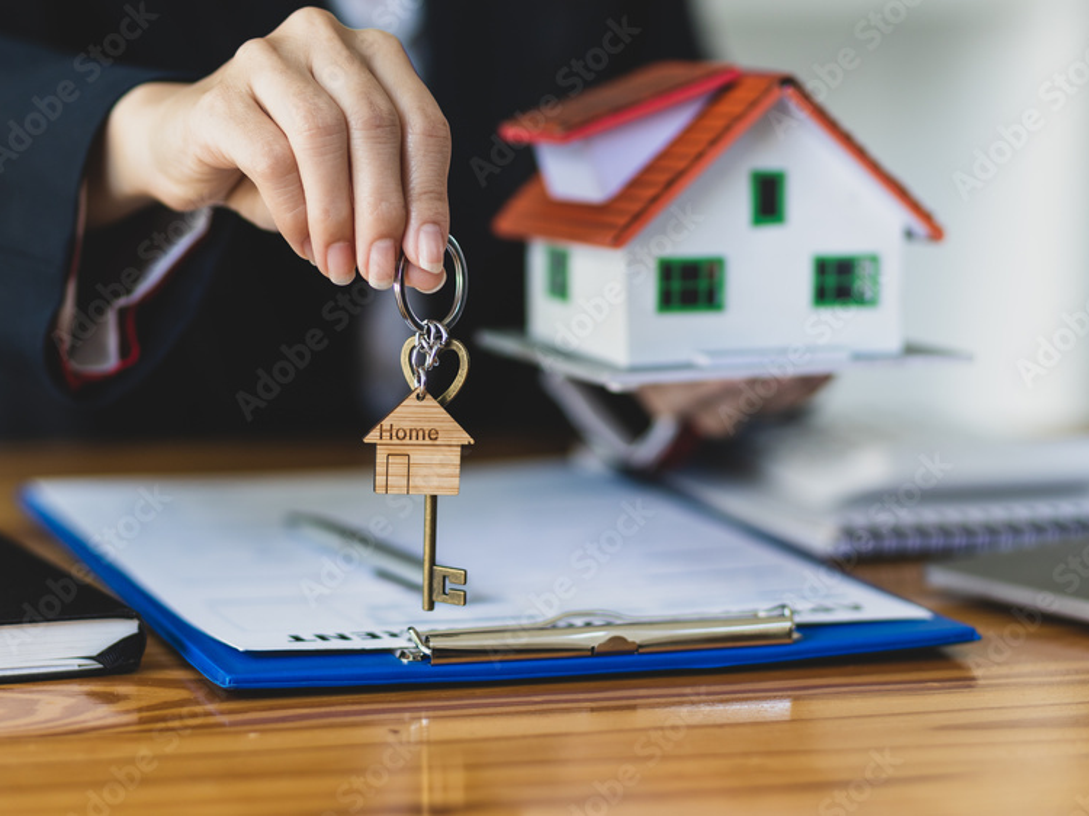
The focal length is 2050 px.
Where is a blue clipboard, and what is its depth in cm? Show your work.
Position in the image: (427, 672)
Opposite edges: (21, 498), (972, 636)
Size in pixels = √((972 - 21)² + (636 - 498)²) = 961 px
Real size ≈ 27.5 cm
Depth = focal length × real size / size in pixels = 2050 × 27.5 / 961 = 58.7 cm
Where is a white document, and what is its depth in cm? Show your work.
Position in the image: (481, 533)
Opposite edges: (31, 490), (924, 613)
Size in pixels = √((924 - 31)² + (613 - 490)²) = 901 px
Real size ≈ 30.7 cm
Depth = focal length × real size / size in pixels = 2050 × 30.7 / 901 = 69.9 cm
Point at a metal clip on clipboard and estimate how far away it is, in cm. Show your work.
Position in the image: (598, 636)
Opposite edges: (398, 654), (793, 625)
Size in pixels = √((793 - 398)² + (654 - 625)²) = 396 px
Real size ≈ 11.5 cm
Depth = focal length × real size / size in pixels = 2050 × 11.5 / 396 = 59.5 cm
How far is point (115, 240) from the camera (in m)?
0.723
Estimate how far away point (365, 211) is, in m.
0.582
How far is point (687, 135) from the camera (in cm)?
69.6
